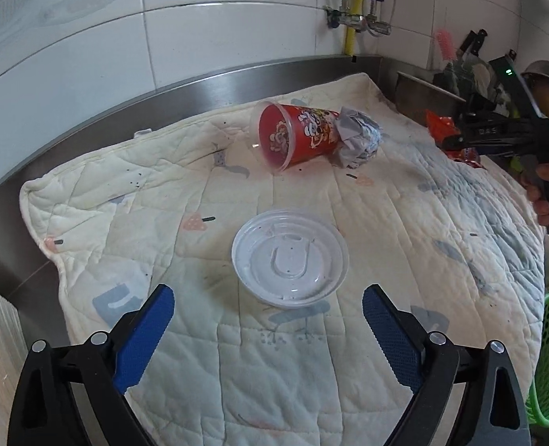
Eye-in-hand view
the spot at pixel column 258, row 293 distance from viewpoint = 0.177m
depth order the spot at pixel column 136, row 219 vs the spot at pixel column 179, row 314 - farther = the spot at pixel column 136, row 219
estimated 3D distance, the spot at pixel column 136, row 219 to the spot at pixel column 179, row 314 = 0.123m
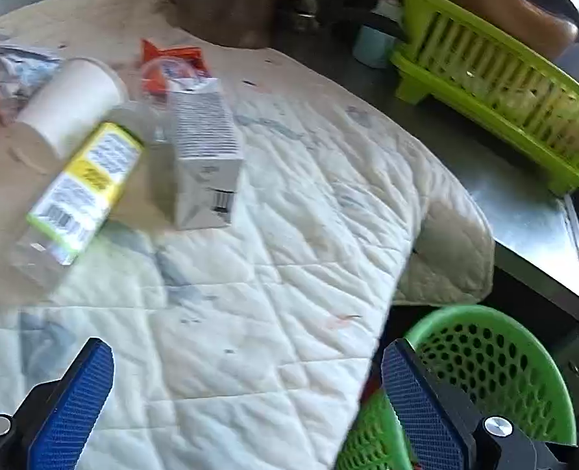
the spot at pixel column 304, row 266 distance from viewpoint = 0.288m
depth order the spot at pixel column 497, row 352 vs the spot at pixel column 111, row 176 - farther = the spot at pixel column 497, row 352
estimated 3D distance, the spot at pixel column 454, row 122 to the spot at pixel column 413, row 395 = 0.598m
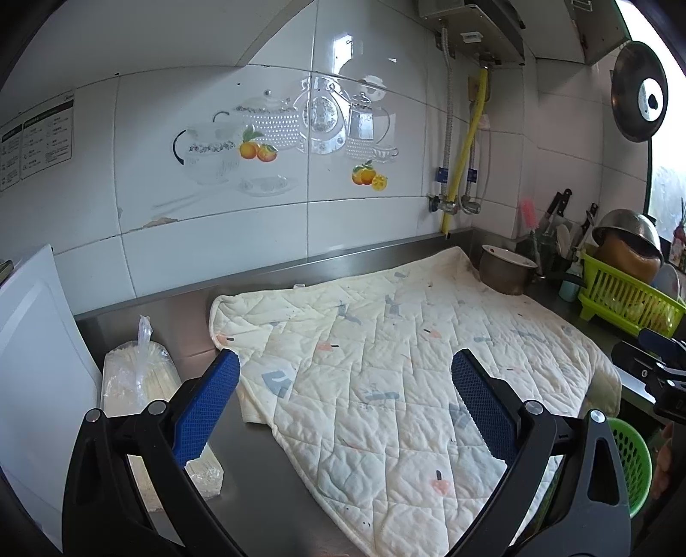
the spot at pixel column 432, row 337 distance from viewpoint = 0.471m
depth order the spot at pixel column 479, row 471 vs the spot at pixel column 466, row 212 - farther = the spot at pixel column 466, row 212
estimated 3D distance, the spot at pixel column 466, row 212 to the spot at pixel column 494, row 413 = 0.778m
